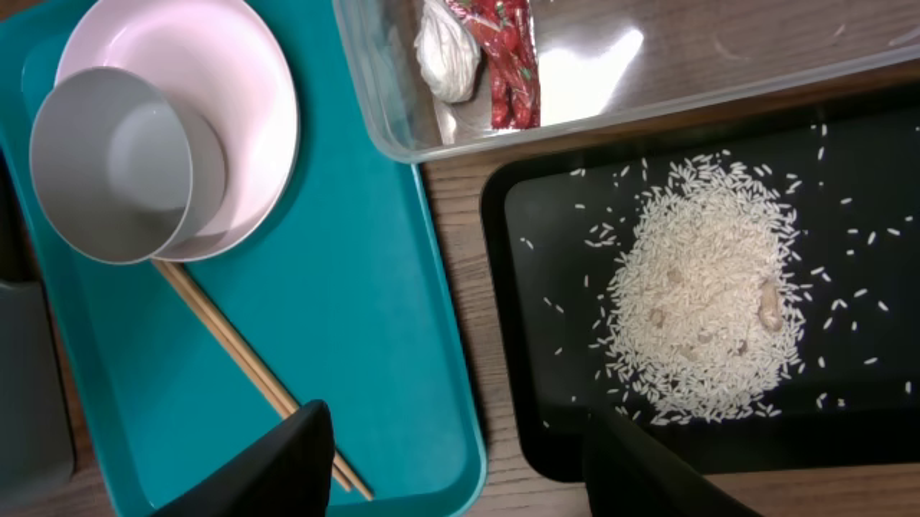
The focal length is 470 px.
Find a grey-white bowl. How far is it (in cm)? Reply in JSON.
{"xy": [125, 155], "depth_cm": 33.1}
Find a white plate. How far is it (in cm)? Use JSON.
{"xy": [196, 45], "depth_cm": 31.5}
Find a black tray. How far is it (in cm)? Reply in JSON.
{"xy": [860, 435], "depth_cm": 26.1}
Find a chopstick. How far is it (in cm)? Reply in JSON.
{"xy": [170, 270], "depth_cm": 33.6}
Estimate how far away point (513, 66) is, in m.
0.260
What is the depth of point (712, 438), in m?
0.280
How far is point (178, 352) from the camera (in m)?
0.351
